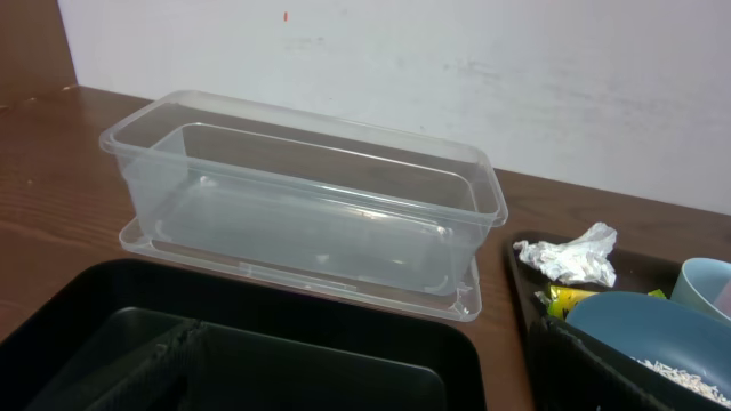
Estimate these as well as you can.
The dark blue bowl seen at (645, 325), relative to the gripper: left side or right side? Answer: right
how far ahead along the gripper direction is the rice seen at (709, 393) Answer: around 12.2cm
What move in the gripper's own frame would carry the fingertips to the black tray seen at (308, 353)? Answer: 4.3cm to the left, 14.4cm down, 12.5cm forward
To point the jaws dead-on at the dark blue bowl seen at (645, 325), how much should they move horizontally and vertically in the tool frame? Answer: 23.4cm to the right, 15.4cm down
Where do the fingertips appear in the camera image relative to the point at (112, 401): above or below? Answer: above
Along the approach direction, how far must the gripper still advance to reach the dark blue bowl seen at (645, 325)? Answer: around 16.3cm
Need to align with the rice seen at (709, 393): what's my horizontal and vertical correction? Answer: 26.4cm to the right, 18.3cm down
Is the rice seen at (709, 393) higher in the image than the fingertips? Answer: no
